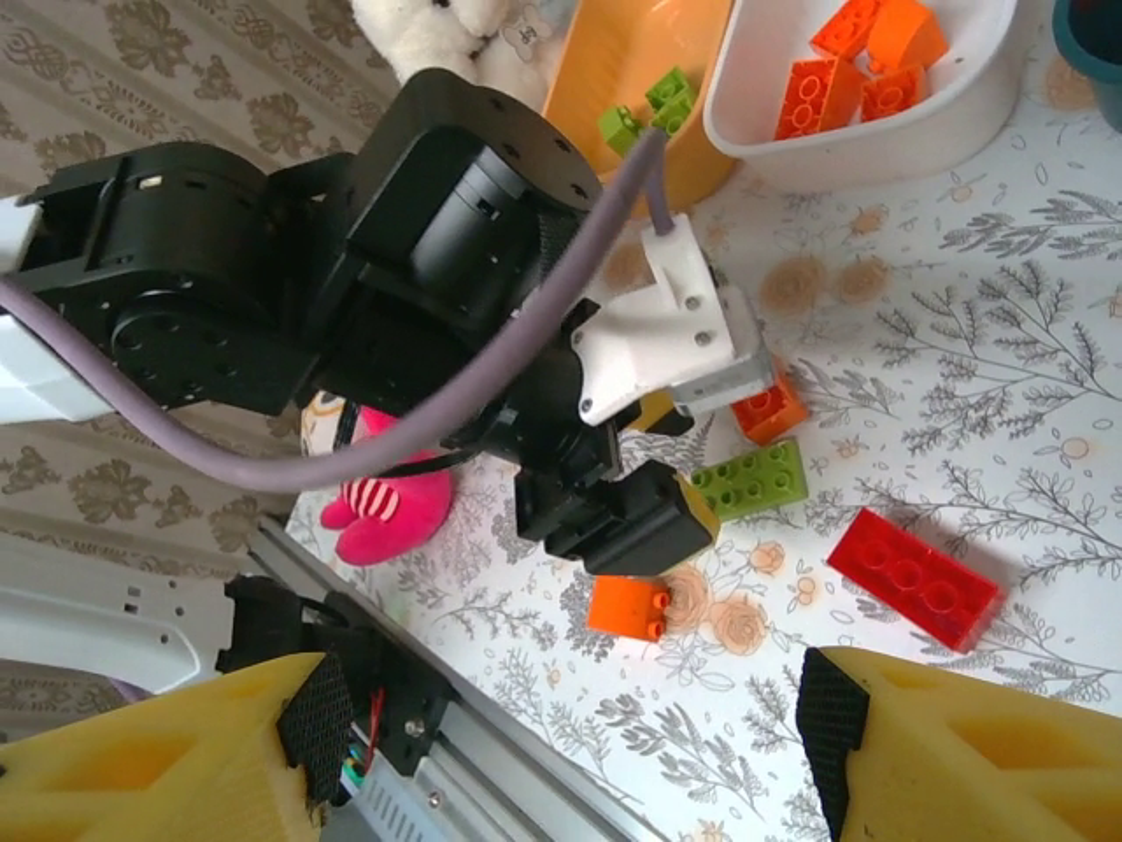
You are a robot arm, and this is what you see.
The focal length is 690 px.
1. Tap the orange lego near (628, 606) on its right side, camera view. Does the orange lego near (628, 606) end up farther or closer, relative to the red lego near (944, 597)?
farther
2. Which side of the green brick near (761, 481), right or left, should a spoon go if it must sit between the green brick near (761, 481) and the red lego near (944, 597) in the picture?
right
